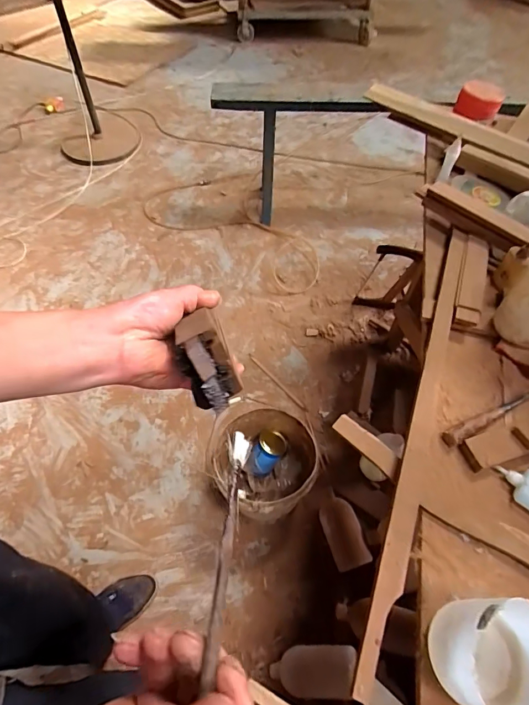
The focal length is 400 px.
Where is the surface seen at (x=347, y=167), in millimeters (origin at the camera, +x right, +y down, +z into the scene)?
(429, -956, 2068)

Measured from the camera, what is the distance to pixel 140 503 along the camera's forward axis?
3.906 ft

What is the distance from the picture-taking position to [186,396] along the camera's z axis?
135.0 cm

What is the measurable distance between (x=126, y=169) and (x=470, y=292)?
187.7cm

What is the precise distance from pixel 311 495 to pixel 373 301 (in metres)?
0.749

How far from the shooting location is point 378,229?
1885 millimetres

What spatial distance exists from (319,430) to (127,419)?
615mm

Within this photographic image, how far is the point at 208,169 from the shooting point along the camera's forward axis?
2.009 meters

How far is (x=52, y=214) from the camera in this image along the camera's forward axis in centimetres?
180.2

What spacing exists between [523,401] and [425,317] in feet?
0.601

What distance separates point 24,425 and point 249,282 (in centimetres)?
95.9

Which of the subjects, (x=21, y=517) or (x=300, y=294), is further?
(x=300, y=294)

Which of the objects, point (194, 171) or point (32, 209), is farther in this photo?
point (194, 171)

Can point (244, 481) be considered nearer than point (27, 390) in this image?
No

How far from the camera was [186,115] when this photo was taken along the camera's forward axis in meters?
2.297

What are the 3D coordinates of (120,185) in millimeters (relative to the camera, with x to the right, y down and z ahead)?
(-697, -811, 1941)

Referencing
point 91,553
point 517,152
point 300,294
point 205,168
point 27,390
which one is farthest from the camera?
point 205,168

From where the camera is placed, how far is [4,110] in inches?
85.66

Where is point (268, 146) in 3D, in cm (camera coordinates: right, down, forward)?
(1.9, -86.9, 168.9)

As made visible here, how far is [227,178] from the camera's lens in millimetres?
1963

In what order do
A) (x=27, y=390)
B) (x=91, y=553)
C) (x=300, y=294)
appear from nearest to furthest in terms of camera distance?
(x=27, y=390) < (x=91, y=553) < (x=300, y=294)

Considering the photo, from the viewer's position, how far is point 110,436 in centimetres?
126.2

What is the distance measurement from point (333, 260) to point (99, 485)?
1.230 metres
